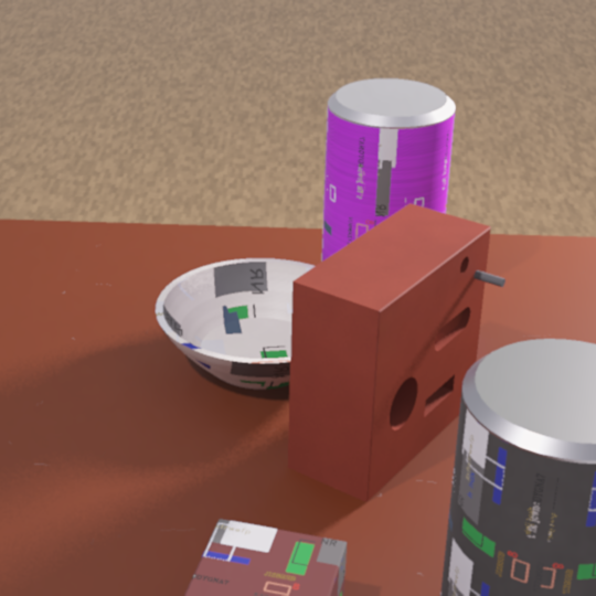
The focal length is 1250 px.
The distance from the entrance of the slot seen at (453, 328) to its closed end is 0.4 cm.
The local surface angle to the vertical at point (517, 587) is 0 deg.
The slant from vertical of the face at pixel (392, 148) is 0 deg.
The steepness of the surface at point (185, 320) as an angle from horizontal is 50 deg.
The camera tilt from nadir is 61 deg.
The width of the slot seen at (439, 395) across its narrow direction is 1.0 cm.
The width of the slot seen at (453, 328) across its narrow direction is 1.2 cm.
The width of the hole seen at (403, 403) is 2.5 cm.
